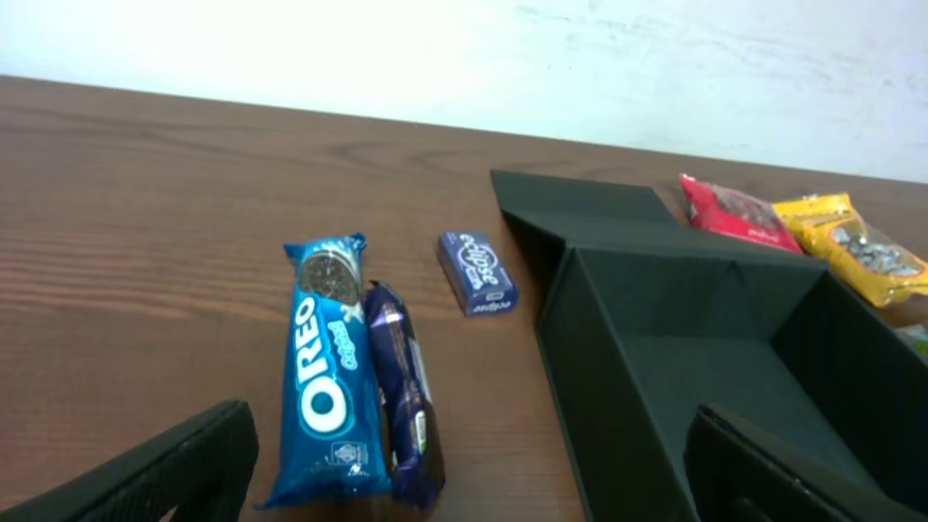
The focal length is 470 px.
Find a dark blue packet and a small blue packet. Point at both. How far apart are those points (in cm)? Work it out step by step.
Dark blue packet: at (416, 471), depth ≈ 21.9 cm
Small blue packet: at (334, 466), depth ≈ 20.9 cm
Offset across the image ≈ 3.7 cm
Depth offset = 21.9 − 20.9 = 1.0 cm
Distance = √(offset across the image² + depth offset²) = √(3.7² + 1.0²) = 3.8 cm
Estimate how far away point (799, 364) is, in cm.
34.7
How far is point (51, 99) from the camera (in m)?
0.485
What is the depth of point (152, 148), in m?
0.448
